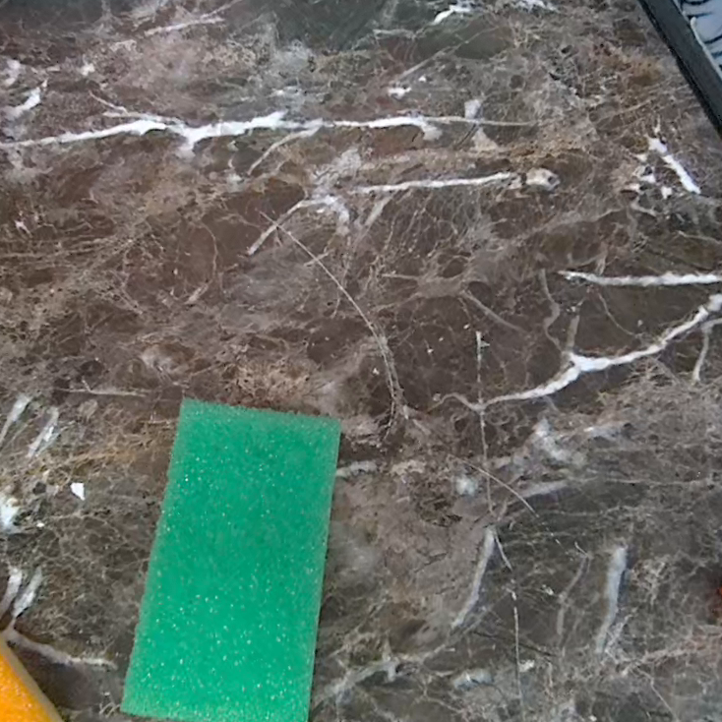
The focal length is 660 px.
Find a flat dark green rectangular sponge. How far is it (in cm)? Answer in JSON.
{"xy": [235, 569], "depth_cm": 25.8}
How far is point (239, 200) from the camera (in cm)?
34.9
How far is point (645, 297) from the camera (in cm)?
32.3
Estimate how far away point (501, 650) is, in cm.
26.2
